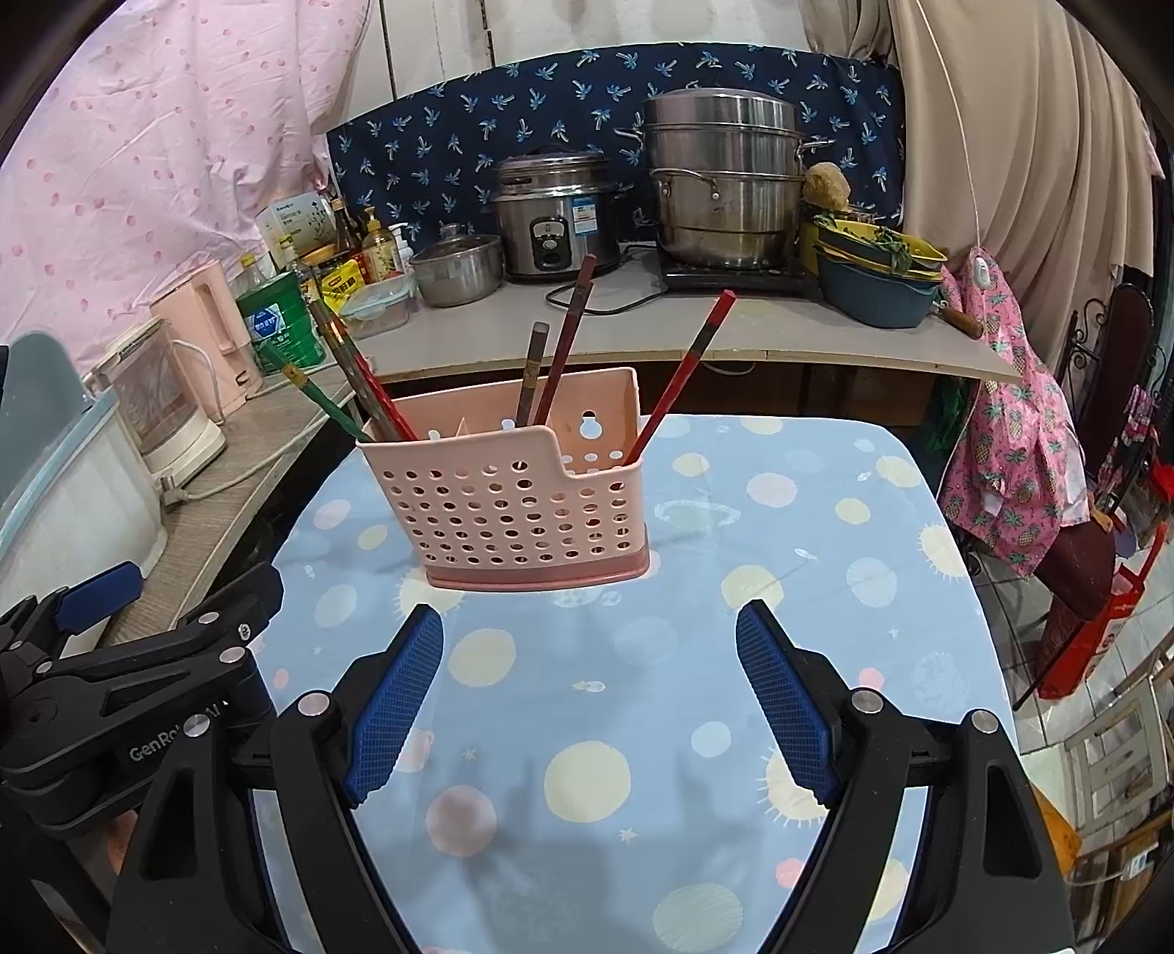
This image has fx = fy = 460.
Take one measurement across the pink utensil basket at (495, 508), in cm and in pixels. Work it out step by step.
True size ≈ 15.9 cm
Edges: (493, 383), (521, 591)
Apparent size = √((521 - 493)² + (591 - 383)²) = 210 px
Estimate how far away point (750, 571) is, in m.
0.332
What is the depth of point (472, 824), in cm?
21.6
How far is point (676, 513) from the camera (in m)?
0.389
